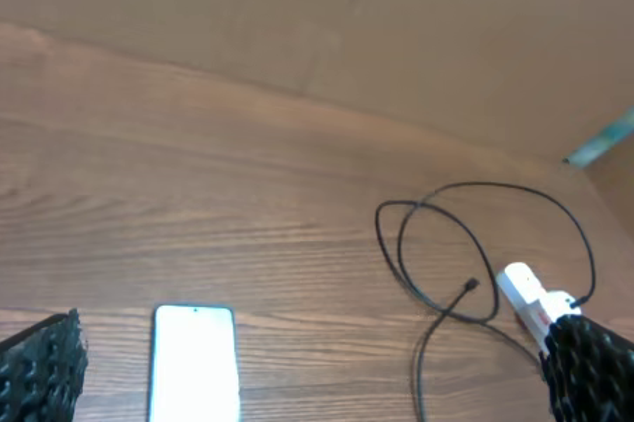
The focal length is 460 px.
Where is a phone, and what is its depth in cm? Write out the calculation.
Pixel: (195, 389)
Edges: (152, 367), (237, 367)
Span in pixels = 237 - 152 = 85 px
Physical span ≈ 7.6 cm
Depth = focal length × physical span / span in pixels = 460 × 7.6 / 85 = 41.1 cm
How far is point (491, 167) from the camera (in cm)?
87.7
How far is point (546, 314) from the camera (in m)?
0.595
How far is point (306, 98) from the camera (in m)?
0.744
